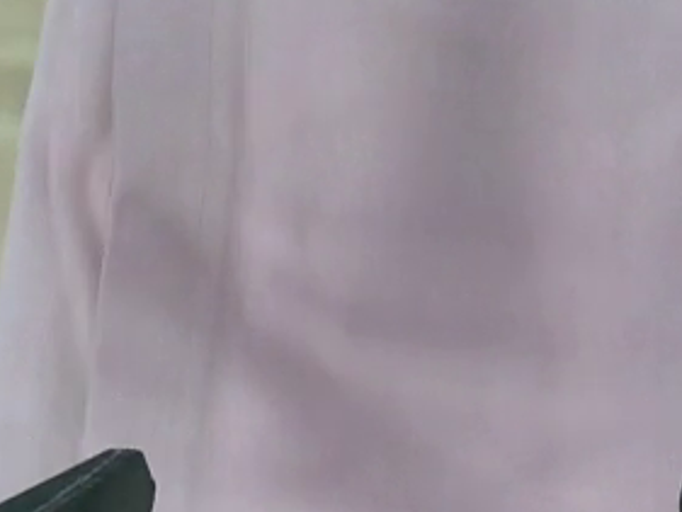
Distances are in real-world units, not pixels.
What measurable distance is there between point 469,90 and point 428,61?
0.035 feet

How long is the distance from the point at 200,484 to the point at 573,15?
0.422 feet

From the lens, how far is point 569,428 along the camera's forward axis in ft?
0.659

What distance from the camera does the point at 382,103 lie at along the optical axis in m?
0.206

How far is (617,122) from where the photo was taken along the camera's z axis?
20.2 cm

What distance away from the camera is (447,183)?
205 mm

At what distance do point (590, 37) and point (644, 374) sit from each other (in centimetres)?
7.2

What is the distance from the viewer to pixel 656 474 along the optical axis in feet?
0.650

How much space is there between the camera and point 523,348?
7.96 inches

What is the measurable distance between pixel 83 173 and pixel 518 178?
93mm

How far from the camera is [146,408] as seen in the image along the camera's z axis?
0.210 metres

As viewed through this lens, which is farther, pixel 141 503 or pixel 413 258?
pixel 413 258

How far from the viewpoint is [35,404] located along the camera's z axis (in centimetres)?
21.2

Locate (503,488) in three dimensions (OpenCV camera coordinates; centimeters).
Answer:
(3.5, 5.1, 20.2)

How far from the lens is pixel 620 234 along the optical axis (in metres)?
0.201

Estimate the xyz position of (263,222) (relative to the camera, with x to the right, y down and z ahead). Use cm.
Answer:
(-1.6, -0.7, 20.9)

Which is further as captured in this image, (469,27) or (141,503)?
(469,27)

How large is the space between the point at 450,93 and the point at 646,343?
0.068 meters

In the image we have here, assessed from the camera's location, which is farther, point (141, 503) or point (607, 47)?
point (607, 47)

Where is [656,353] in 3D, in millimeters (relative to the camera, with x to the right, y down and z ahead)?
(68, 21, 200)

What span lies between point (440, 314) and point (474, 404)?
2.1 cm
